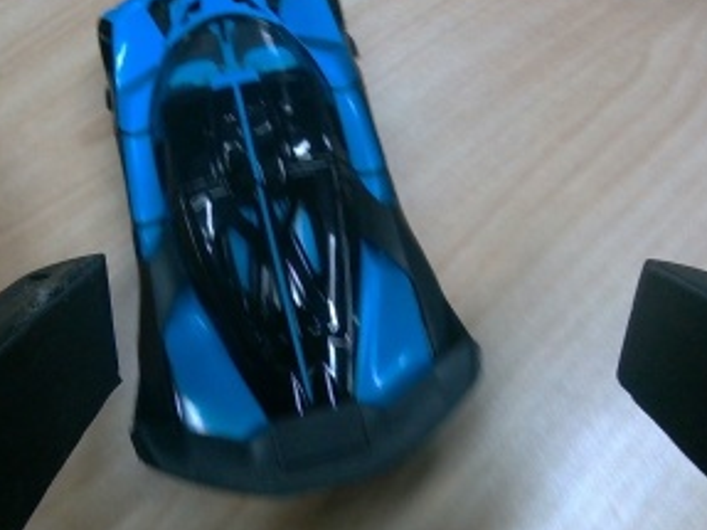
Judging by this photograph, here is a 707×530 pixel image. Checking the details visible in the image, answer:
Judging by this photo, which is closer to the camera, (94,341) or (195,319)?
(94,341)

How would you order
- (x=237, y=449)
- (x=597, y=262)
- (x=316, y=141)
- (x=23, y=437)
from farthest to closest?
(x=597, y=262) → (x=316, y=141) → (x=237, y=449) → (x=23, y=437)

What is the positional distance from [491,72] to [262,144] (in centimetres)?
8.5

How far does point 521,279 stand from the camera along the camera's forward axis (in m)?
0.146

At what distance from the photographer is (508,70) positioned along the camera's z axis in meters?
0.168

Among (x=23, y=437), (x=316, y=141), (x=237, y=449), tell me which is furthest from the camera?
(x=316, y=141)

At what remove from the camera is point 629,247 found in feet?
0.492

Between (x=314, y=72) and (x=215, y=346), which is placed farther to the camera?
(x=314, y=72)

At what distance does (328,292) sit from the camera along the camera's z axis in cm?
11.1

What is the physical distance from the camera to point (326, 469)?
10.0 cm

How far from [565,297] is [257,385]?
86 mm

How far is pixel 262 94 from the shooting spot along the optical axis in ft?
0.414

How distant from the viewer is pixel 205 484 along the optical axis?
0.100 meters

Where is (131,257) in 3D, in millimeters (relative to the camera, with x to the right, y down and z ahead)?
(-61, -2, 144)

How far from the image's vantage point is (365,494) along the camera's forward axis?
0.127m

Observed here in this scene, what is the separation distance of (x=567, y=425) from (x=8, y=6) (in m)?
0.214

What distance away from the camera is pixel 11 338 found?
63 mm

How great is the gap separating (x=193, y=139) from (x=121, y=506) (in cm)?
8.9

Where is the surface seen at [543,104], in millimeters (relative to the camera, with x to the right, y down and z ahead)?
(57, -48, 164)

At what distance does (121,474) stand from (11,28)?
148 millimetres

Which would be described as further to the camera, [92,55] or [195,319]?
[92,55]

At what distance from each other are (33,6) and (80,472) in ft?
0.496

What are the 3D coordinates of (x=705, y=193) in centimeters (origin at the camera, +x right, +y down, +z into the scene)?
(9.9, -2.0, 15.6)
